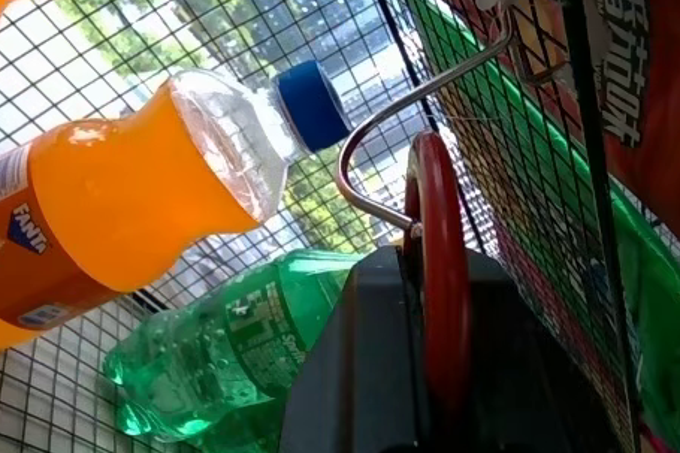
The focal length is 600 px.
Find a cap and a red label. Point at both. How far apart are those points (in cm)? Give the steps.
Cap: at (311, 100), depth ≈ 18.9 cm
Red label: at (6, 253), depth ≈ 18.2 cm
Offset across the image ≈ 10.6 cm
Depth offset = 18.9 - 18.2 = 0.7 cm
Straight-line distance = √(offset across the image² + depth offset²) = √(10.6² + 0.7²) = 10.6 cm
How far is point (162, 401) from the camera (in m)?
0.288
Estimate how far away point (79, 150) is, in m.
0.181
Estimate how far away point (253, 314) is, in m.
0.265
